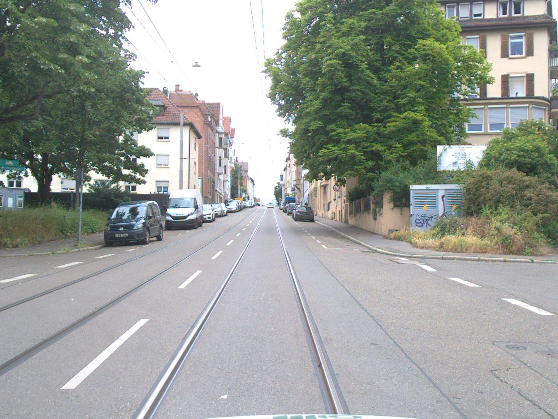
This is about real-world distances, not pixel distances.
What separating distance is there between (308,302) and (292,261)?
6.69 metres

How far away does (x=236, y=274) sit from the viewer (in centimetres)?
1325

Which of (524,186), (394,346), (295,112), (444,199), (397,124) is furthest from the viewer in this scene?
(295,112)

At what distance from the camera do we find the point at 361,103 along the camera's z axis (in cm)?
3719

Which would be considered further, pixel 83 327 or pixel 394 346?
pixel 83 327

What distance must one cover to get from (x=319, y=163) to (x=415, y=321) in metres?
25.7

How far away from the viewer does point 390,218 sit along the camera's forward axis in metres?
28.6

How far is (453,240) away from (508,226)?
6.62 ft

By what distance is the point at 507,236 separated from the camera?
19967 mm

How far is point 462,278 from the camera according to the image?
516 inches

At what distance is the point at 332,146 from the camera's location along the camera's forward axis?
34.2m

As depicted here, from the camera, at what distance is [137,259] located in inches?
660

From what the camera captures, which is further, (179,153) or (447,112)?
(179,153)

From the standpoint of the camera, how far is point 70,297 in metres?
9.68

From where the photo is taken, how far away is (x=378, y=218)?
1188 inches

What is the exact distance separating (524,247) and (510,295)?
1027 cm

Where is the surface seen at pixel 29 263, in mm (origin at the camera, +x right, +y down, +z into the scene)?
(-6802, 1409, 15453)

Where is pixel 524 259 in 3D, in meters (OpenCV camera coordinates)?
(7.87, 1.51, 17.93)

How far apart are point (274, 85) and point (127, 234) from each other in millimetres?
16783

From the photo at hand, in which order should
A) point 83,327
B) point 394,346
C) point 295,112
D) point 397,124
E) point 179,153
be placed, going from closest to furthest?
point 394,346, point 83,327, point 397,124, point 295,112, point 179,153

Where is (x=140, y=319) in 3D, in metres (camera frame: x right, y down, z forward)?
(-1.94, 1.46, 7.91)

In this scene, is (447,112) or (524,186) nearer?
(524,186)

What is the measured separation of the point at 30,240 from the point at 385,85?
822 inches
